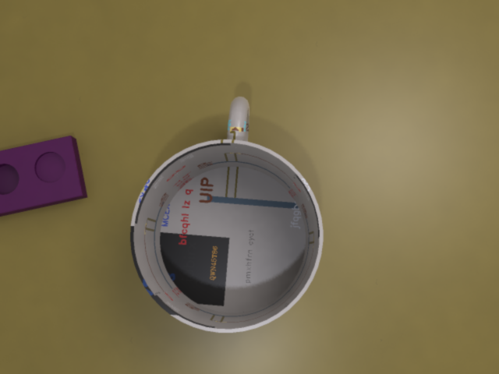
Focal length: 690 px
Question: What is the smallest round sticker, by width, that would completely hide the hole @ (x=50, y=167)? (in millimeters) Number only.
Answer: 20

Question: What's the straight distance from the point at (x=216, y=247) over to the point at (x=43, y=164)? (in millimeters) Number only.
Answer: 121

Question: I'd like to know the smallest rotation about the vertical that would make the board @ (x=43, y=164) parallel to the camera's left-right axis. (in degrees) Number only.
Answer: 12

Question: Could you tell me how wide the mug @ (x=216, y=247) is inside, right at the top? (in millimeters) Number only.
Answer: 94

